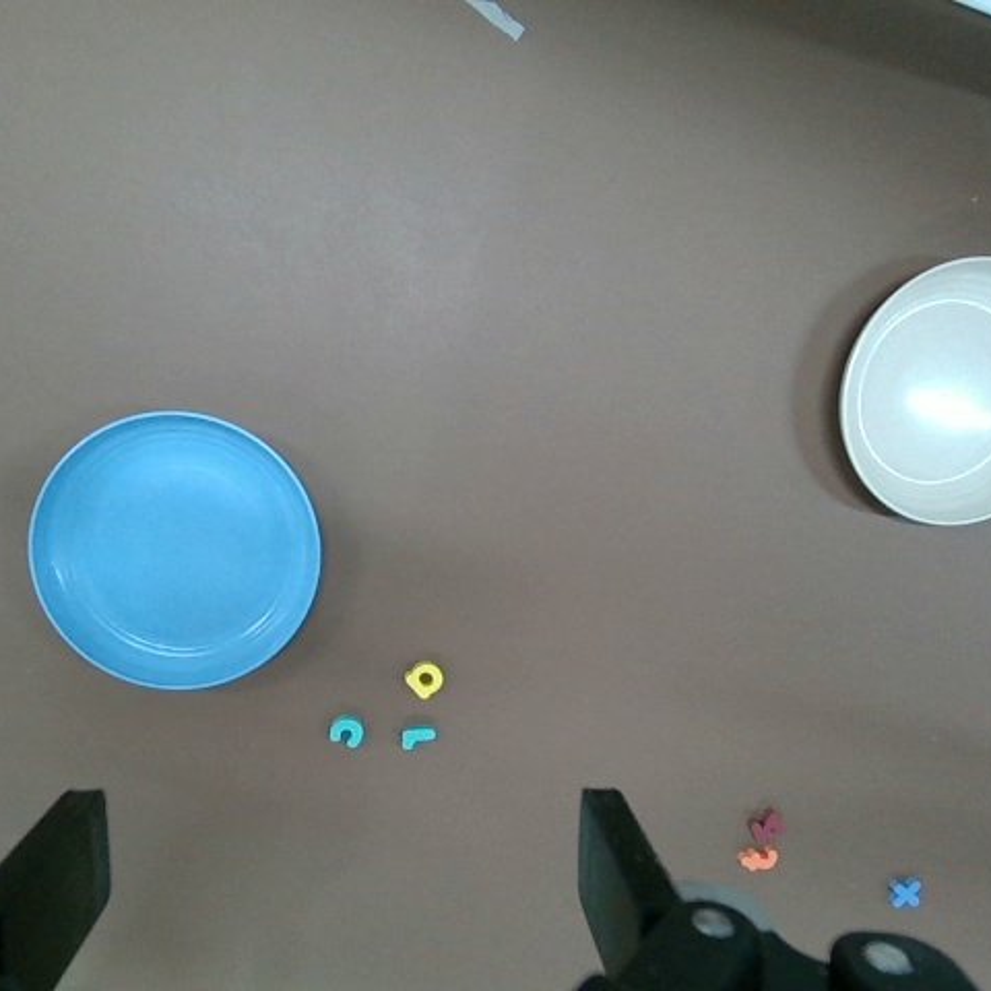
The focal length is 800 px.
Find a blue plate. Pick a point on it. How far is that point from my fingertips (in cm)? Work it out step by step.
Where the fingertips would meet: at (346, 807), depth ≈ 16.4 cm
Blue plate: at (172, 537), depth ≈ 56.9 cm
Ahead = object depth − fingertip depth = 56.9 − 16.4 = 40.5 cm
Right of the fingertips ≈ -14.9 cm
Down from the fingertips ≈ -3.9 cm
Distance = √(ahead² + right² + down²) = √(40.5² + (-14.9)² + (-3.9)²) = 43.3 cm
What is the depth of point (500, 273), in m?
0.560
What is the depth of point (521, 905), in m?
0.659
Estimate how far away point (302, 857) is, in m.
0.631
